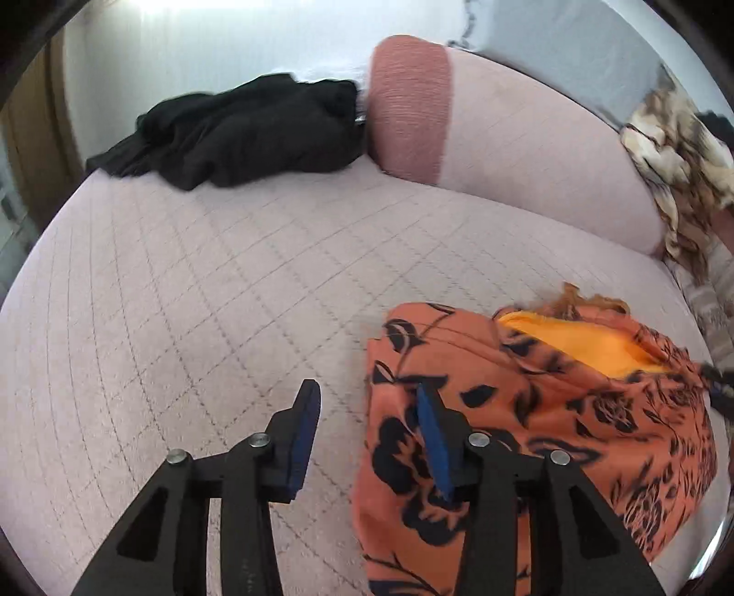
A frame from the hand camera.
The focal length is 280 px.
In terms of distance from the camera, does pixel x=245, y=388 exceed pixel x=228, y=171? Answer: No
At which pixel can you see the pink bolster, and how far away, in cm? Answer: x=408, y=106, 32 cm
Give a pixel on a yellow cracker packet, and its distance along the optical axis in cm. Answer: Not visible
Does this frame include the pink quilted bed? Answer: Yes
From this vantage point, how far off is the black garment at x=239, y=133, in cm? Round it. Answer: 23
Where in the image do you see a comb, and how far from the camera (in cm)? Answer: Comb not visible
